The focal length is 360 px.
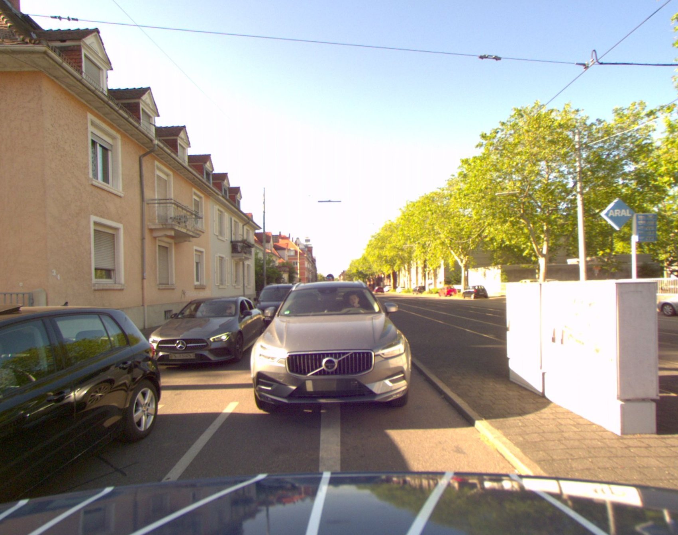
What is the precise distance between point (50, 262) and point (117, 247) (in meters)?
3.17

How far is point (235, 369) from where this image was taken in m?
7.49

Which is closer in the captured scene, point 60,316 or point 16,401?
point 16,401

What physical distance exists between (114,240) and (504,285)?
1559 inches

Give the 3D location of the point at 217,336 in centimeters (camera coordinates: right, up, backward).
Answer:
(-248, -141, -719)

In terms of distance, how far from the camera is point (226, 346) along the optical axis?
7.18 m

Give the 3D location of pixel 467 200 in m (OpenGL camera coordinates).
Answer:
(11.66, 6.01, -33.97)

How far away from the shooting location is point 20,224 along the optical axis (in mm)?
9027

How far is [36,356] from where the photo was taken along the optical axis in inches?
104

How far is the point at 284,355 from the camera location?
3.97 metres

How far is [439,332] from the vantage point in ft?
37.6

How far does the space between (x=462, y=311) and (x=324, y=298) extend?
16.0 meters

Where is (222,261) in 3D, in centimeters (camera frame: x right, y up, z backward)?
(-807, 38, -2476)

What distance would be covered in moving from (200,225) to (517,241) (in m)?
30.5

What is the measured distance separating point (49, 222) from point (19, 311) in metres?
2.38

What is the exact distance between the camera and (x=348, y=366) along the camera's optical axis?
371 centimetres

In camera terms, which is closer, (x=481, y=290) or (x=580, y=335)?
(x=580, y=335)

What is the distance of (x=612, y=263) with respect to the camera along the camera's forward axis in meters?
41.4

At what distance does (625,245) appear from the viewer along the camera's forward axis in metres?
49.8

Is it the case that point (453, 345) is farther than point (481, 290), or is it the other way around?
point (481, 290)

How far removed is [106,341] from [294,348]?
1.90 metres

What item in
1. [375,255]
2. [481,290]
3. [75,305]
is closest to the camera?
[75,305]

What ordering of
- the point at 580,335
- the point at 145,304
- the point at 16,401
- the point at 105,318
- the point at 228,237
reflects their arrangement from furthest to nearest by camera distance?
the point at 228,237, the point at 145,304, the point at 105,318, the point at 580,335, the point at 16,401
